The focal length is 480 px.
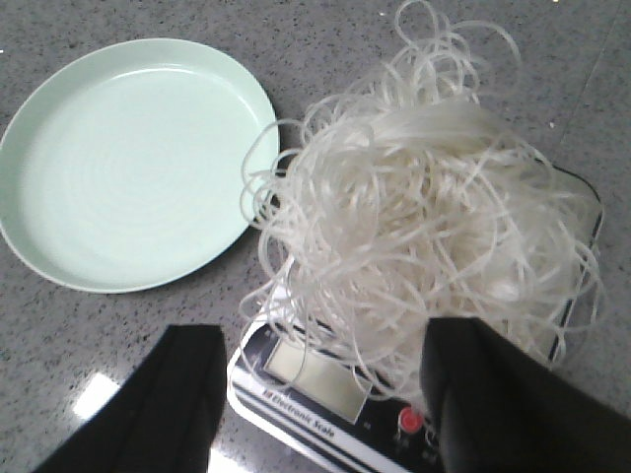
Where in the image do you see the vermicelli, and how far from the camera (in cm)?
(424, 217), 20.6 cm

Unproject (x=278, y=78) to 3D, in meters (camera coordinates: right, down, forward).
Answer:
(-0.025, -0.107, 0.354)

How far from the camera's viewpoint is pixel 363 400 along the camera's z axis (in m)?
0.249

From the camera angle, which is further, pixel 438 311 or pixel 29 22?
pixel 29 22

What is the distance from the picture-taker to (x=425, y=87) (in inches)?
9.24

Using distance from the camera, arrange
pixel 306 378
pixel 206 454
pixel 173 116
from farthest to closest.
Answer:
pixel 173 116 → pixel 306 378 → pixel 206 454

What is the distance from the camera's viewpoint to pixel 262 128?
324 mm

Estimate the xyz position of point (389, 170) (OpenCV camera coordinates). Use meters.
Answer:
(0.033, -0.023, 0.206)

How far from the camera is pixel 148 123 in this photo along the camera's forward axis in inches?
13.38

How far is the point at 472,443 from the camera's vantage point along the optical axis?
0.076 m

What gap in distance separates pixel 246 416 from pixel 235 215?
0.118 metres

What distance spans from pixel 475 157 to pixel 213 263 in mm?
169

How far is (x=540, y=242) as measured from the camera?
0.728ft

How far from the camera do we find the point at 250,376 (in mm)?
256

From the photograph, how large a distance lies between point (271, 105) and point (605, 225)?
0.729ft

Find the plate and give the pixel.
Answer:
(128, 158)

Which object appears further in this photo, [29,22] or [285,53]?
[29,22]

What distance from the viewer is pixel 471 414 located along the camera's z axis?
8.1 centimetres

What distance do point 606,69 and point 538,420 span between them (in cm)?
35.3
